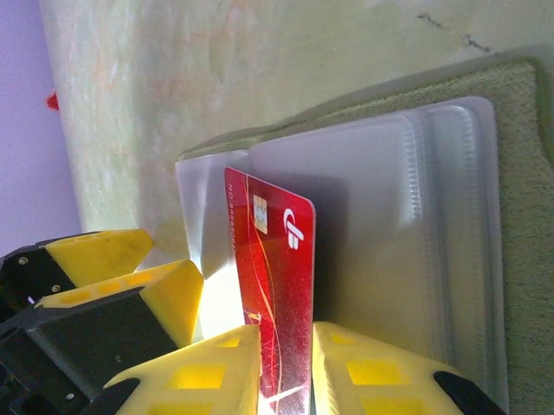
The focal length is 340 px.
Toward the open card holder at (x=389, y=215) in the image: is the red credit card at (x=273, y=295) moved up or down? up
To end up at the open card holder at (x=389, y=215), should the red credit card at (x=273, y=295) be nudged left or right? right
